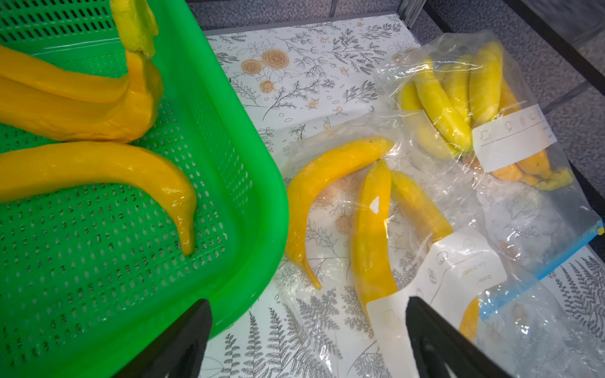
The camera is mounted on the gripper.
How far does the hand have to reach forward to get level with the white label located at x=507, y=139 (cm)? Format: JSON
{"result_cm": 17.9}
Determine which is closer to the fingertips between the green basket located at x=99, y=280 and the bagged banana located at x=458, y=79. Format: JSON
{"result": "green basket"}
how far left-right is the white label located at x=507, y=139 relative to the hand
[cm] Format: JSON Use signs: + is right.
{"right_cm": 23.3}
